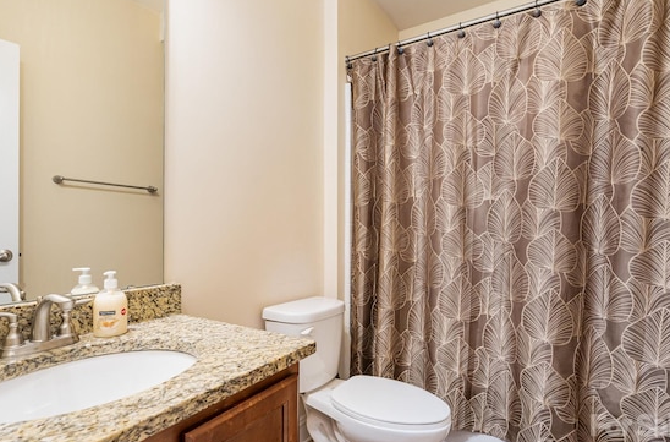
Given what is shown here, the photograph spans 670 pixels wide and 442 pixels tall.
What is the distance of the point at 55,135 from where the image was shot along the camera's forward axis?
35.5 inches

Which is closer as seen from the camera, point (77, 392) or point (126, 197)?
point (77, 392)

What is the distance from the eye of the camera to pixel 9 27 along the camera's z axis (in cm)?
82

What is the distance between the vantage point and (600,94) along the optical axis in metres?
1.42

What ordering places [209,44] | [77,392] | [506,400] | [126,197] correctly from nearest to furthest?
[77,392]
[126,197]
[209,44]
[506,400]

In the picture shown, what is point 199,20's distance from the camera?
1245mm

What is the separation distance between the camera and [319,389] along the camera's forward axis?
155 cm

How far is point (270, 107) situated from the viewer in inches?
62.1

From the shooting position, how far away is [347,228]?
1911 mm

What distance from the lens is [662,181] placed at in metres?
1.31

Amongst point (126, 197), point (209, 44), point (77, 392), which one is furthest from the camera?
point (209, 44)

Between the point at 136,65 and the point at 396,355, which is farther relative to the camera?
the point at 396,355

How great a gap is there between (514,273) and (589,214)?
1.18ft

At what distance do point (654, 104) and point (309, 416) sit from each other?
182 cm

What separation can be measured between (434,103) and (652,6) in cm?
80

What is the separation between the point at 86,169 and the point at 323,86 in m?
1.30

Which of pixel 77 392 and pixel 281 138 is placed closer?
pixel 77 392

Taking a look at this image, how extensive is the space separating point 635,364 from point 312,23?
2.03 metres

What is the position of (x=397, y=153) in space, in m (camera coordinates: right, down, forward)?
(0.32, -0.34, 1.80)

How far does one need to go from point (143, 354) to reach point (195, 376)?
0.29 metres

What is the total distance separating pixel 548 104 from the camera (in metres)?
1.46

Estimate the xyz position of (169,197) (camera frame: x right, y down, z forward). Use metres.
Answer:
(-0.54, -0.08, 1.15)

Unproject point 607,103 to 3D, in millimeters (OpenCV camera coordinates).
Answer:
(1044, -450, 1403)
